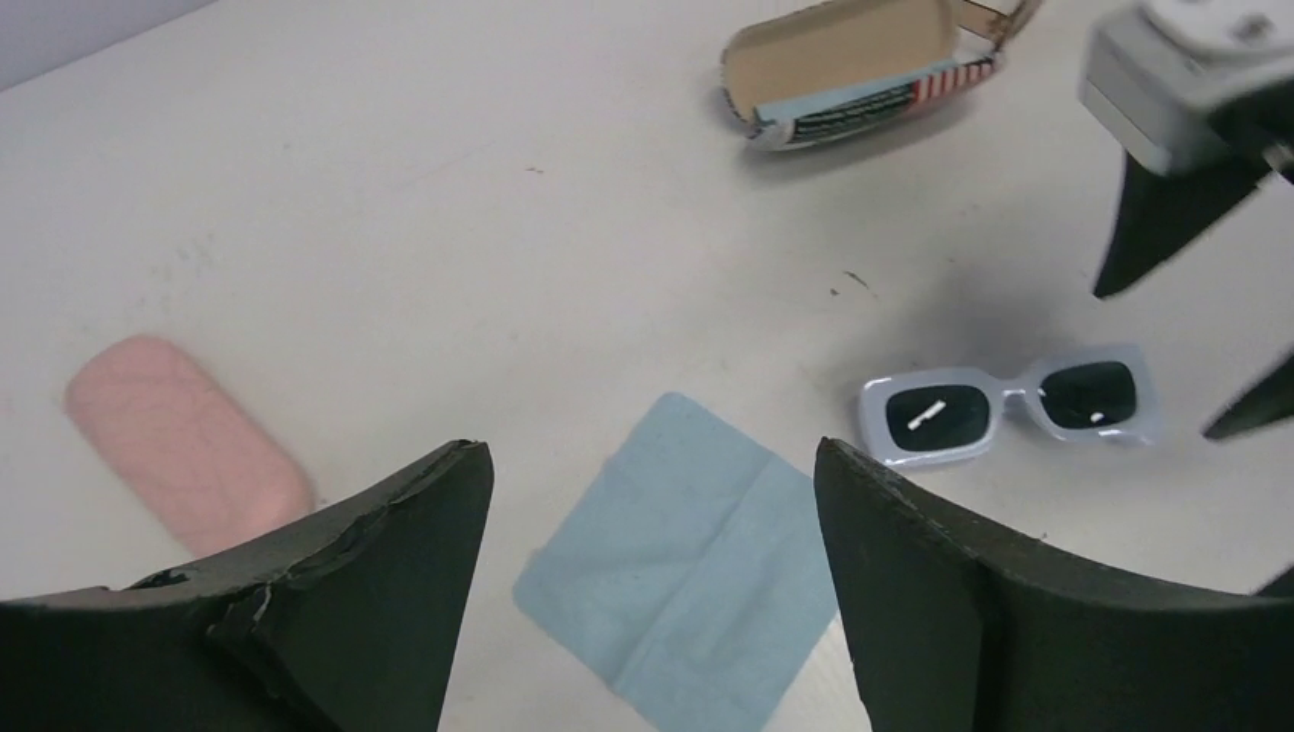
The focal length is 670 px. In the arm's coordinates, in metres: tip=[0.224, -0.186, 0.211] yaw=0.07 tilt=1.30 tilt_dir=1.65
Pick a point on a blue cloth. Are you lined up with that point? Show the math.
Blue cloth: at (676, 583)
Spot straight below the gripper: (669, 568)
Gap right in the image ≈ 0.004 m
Gap up in the image ≈ -0.007 m
Image right, in the arm's axes = (cos(yaw), sin(yaw)) = (cos(0.07), sin(0.07)) = (0.998, 0.070)
Image up, in the arm's axes = (-sin(yaw), cos(yaw)) = (-0.070, 0.998)
Move = gap right · image right + gap up · image up = 0.004 · (0.998, 0.070) + (-0.007) · (-0.070, 0.998) = (0.004, -0.007) m
Goal = tip + move = (0.224, -0.186) + (0.004, -0.007) = (0.228, -0.193) m
Distance to move = √(0.004² + (-0.007)²) = 0.008 m
Lined up (within 0.02 m)? 0.008 < 0.02, so yes
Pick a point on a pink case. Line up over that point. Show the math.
Pink case: at (217, 481)
Spot straight below the gripper: (669, 568)
Gap right in the image ≈ -0.225 m
Gap up in the image ≈ 0.038 m
Image right, in the arm's axes = (cos(yaw), sin(yaw)) = (cos(0.07), sin(0.07)) = (0.998, 0.070)
Image up, in the arm's axes = (-sin(yaw), cos(yaw)) = (-0.070, 0.998)
Move = gap right · image right + gap up · image up = -0.225 · (0.998, 0.070) + 0.038 · (-0.070, 0.998) = (-0.227, 0.022) m
Goal = tip + move = (0.224, -0.186) + (-0.227, 0.022) = (-0.003, -0.164) m
Distance to move = √((-0.227)² + 0.022²) = 0.228 m
Lined up already (within 0.02 m)? 0.228 ≥ 0.02, so no
